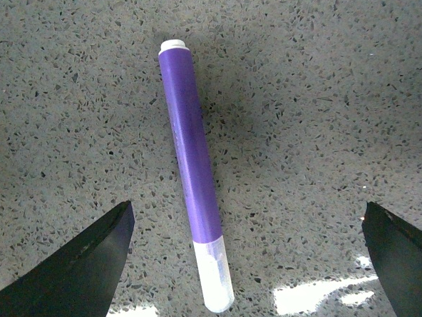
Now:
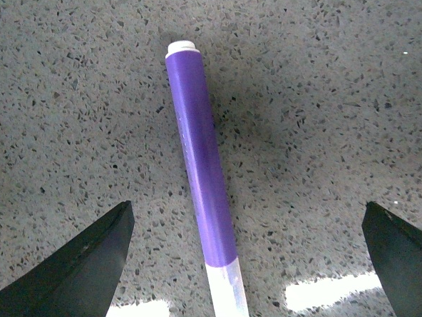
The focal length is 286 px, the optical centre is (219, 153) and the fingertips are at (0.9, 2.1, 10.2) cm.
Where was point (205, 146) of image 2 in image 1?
[194, 135]
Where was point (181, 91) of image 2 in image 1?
[172, 85]
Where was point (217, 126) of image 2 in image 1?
[205, 116]
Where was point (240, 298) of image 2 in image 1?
[224, 272]
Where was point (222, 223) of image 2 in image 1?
[209, 204]
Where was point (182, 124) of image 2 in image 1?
[173, 115]
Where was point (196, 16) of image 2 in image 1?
[186, 18]
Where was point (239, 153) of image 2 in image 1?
[224, 142]
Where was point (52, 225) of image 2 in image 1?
[51, 207]
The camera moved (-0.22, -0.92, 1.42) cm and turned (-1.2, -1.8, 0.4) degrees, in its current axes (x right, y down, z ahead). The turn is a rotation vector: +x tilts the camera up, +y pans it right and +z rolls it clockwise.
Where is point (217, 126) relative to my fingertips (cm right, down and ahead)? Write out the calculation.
Match in image 1: (205, 116)
Lens distortion: small
Without the rotation = (205, 116) rotated by (1.2, 1.8, -0.4) degrees = (214, 110)
Shift in y = 110 - 126 = -16 px
Pixels from centre = 110 - 153 = -43 px
Depth = (focal length · move down - pixels from centre · move ahead) / shift = (286 · (-0.92) - (-43) · 1.42) / (-16) = (-263.12 - (-61.06)) / (-16) = -202.06 / (-16) = 12.6 cm
Right of the camera = (x - centre x) · depth / focal length = (217 - 219) · 12.6 / 286 = -0.1 cm
Down from the camera = (y - centre y) · depth / focal length = (126 - 153) · 12.6 / 286 = -1.2 cm
Offset = (right, down, depth) - fingertips = (-0.1, -1.2, 12.6) - (0.9, 2.1, 10.2) = (-1.0, -3.3, 2.4) cm
Between the fingers? no
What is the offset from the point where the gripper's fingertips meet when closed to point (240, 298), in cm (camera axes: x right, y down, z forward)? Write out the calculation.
Match in image 1: (224, 272)
Lens distortion: small
Without the rotation = (224, 272) rotated by (1.2, 1.8, -0.4) degrees = (234, 265)
Shift in y = 265 - 298 = -33 px
Pixels from centre = 265 - 153 = 112 px
Depth = (focal length · move down - pixels from centre · move ahead) / shift = (286 · (-0.92) - 112 · 1.42) / (-33) = (-263.12 - 159.04) / (-33) = -422.16 / (-33) = 12.8 cm
Right of the camera = (x - centre x) · depth / focal length = (240 - 219) · 12.8 / 286 = 0.9 cm
Down from the camera = (y - centre y) · depth / focal length = (298 - 153) · 12.8 / 286 = 6.5 cm
Offset = (right, down, depth) - fingertips = (0.9, 6.5, 12.8) - (0.9, 2.1, 10.2) = (0.0, 4.4, 2.6) cm
Between the fingers? no
